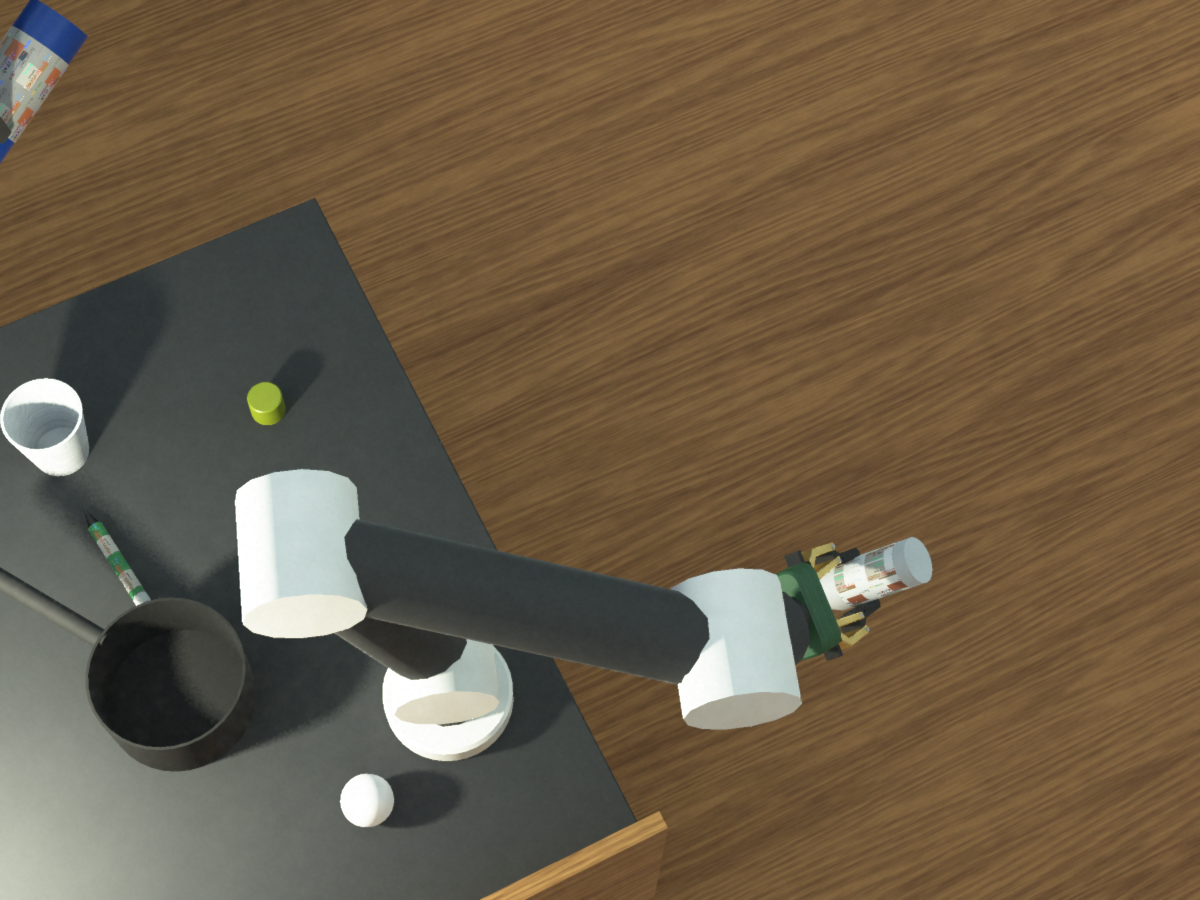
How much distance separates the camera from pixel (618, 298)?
3.23 m.

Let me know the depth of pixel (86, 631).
2.13 m.

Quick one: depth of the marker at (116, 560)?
2.25 m.

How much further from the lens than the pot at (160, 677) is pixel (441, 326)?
0.99 m.

